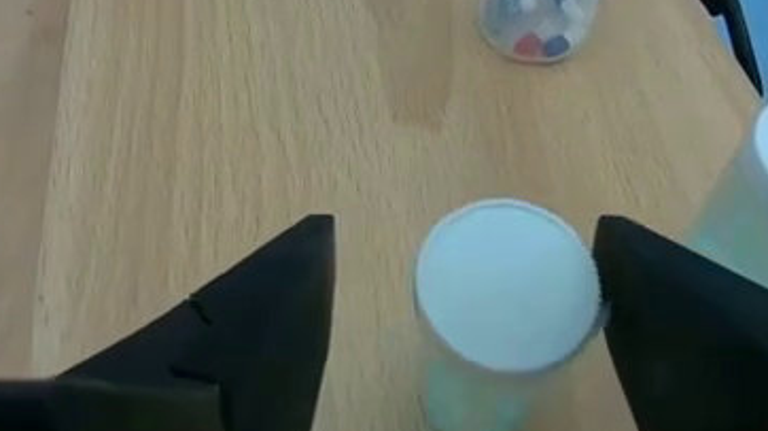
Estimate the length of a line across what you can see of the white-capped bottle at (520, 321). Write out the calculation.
Actual size ≈ 2.5 cm
Edges: (423, 329), (603, 315)
Size in the image = √((603 - 423)² + (329 - 315)²) = 181 px
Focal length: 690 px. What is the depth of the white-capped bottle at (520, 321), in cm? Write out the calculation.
Distance from the camera = focal length × actual size / size in the image = 690 × 2.5 / 181 = 9.5 cm
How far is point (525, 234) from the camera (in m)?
0.103
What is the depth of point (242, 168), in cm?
18.2
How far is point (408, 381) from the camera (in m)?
0.150
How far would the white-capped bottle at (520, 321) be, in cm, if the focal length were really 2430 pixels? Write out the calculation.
Distance from the camera = focal length × actual size / size in the image = 2430 × 2.5 / 181 = 33.6 cm
